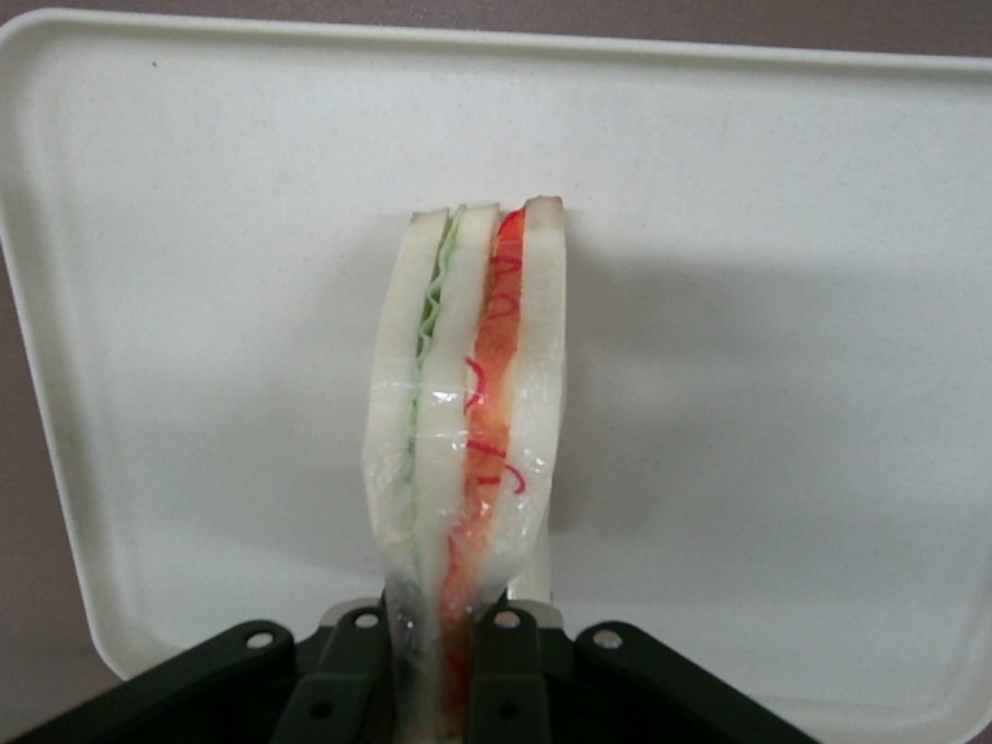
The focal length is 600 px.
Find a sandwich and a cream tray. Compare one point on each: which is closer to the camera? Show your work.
Sandwich: pixel (465, 433), depth ~ 13.3 cm
Cream tray: pixel (774, 310), depth ~ 20.3 cm
Comparison: 13.3 < 20.3
Answer: sandwich
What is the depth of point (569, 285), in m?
0.206
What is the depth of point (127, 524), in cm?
24.7
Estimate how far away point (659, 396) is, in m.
0.216
